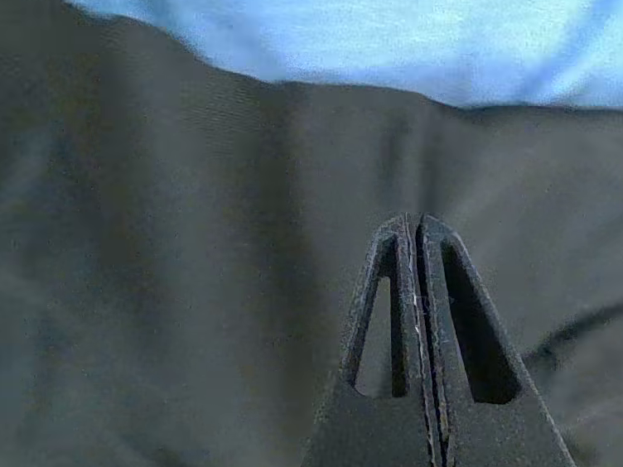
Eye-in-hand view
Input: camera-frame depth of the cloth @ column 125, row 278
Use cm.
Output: 20.7 cm
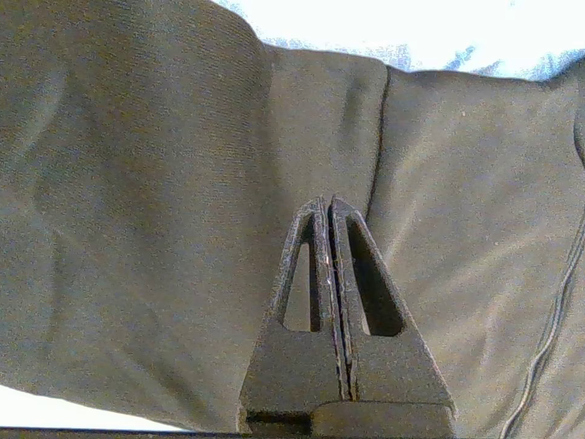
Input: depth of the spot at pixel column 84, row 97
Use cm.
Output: 15.2 cm
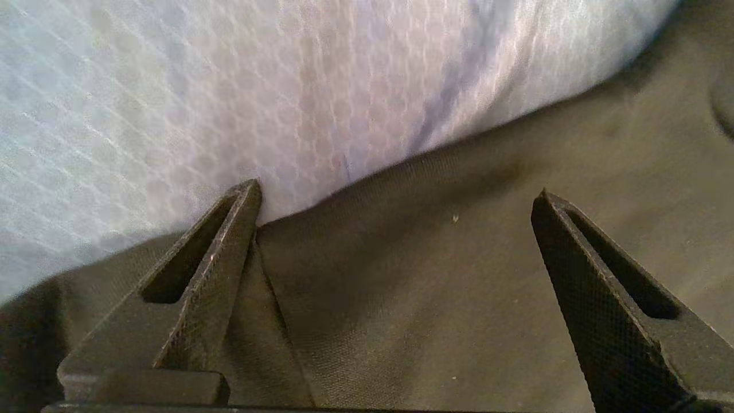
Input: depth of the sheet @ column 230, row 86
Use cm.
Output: 11.0 cm
